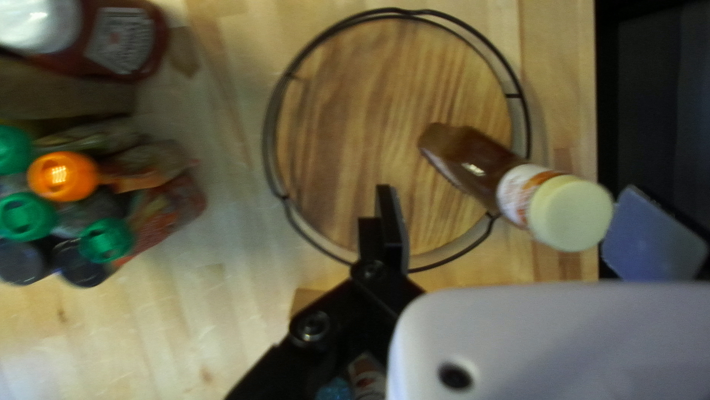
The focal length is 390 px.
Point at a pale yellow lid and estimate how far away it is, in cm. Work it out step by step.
Position in the image: (570, 209)
Edge pixels: (557, 249), (581, 179)
Span in the image = sqrt((581 - 557)^2 + (249 - 179)^2) = 74 px
Physical span: about 3.4 cm
Depth = focal length * physical span / span in the image = 390 * 3.4 / 74 = 17.9 cm
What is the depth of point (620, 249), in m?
0.15
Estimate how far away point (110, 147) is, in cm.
30.3
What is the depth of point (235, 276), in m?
0.43
